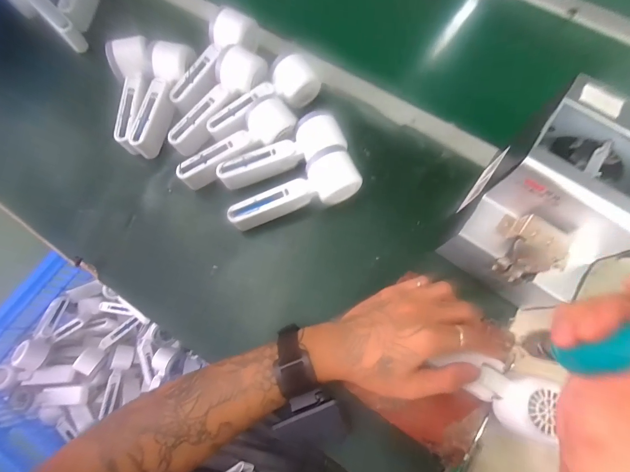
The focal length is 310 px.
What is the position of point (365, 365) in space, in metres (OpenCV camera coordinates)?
(0.045, 0.117, 0.285)

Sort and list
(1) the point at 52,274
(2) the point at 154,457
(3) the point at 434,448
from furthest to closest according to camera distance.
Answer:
(1) the point at 52,274 → (3) the point at 434,448 → (2) the point at 154,457

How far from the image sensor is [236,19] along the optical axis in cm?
43.4

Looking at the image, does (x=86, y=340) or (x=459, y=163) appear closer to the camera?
(x=459, y=163)

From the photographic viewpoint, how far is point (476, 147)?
439mm

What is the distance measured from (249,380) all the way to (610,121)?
40.4 centimetres

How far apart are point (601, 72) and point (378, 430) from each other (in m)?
0.657

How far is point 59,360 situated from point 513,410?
2.840 ft

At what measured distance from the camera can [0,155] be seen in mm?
464

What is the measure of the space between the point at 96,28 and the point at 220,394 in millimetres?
568

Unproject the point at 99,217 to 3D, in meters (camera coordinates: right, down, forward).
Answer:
(-0.281, -0.024, 0.412)

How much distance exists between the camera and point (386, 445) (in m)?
0.339

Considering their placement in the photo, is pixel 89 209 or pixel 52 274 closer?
pixel 89 209

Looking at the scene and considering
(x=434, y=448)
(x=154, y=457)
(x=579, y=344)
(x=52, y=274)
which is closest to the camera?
(x=579, y=344)

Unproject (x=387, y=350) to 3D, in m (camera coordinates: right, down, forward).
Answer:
(0.063, 0.101, 0.277)

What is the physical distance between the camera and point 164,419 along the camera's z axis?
0.272m

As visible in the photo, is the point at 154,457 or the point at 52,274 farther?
the point at 52,274

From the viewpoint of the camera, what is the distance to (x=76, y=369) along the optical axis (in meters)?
0.691

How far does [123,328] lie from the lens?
74.3cm

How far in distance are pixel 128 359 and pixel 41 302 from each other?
0.734 ft

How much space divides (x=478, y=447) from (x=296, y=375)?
0.211 metres

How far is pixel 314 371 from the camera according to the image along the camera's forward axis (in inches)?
11.28

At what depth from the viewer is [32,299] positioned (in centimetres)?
66.5
